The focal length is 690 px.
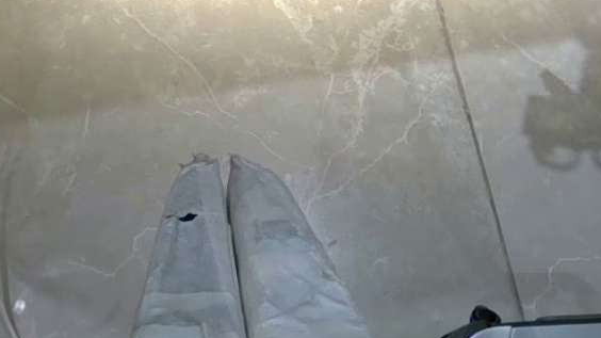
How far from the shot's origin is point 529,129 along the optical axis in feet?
2.715

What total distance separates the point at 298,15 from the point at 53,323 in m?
0.437

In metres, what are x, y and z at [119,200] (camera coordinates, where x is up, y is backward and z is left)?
(-0.033, -0.706, 0.192)

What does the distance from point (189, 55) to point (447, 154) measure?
30.2cm

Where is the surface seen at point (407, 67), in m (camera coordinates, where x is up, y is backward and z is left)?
(0.112, -0.821, -0.112)

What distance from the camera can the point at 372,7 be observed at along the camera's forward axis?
0.834 m

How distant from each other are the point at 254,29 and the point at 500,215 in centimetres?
33.5

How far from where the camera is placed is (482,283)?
764mm

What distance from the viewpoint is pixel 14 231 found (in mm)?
670

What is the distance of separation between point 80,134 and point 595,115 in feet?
1.869

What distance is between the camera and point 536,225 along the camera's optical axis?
2.611 ft

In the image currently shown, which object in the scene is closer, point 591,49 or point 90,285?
point 90,285

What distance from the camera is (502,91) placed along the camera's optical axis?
835mm

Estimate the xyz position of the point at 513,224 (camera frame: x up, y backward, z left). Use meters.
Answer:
(-0.060, -0.790, -0.218)

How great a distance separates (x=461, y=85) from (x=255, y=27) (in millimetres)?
239

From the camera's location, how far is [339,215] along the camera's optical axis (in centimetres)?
75.3

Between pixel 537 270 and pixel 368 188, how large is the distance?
19.5 cm

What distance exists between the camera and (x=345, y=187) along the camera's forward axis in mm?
765

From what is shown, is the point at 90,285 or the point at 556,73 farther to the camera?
the point at 556,73

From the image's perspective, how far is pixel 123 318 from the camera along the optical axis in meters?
0.668
